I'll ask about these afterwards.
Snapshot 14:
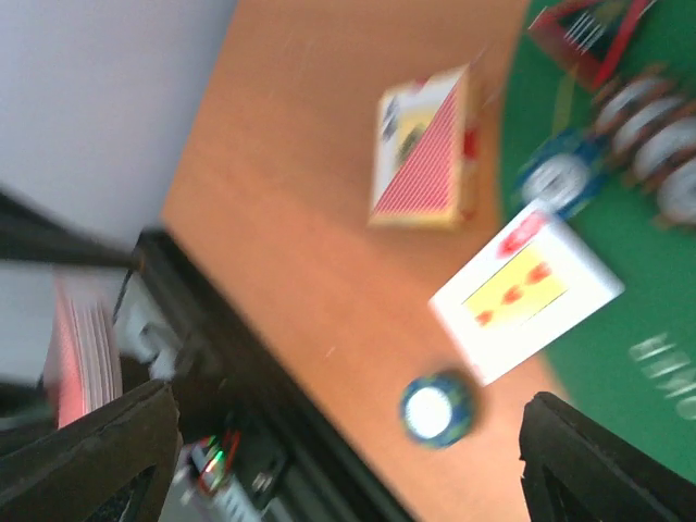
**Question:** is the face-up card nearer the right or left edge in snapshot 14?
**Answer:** right

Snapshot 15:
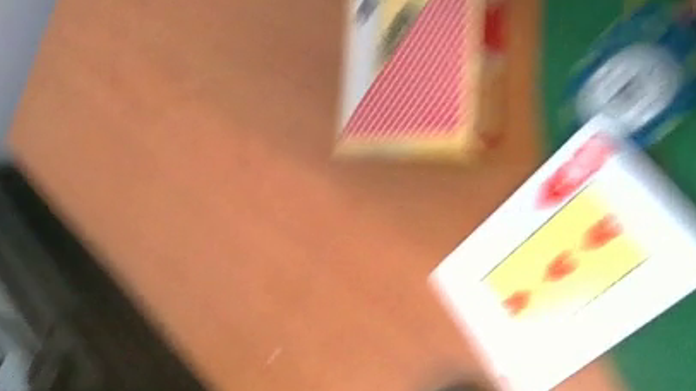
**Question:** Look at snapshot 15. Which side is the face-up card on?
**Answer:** right

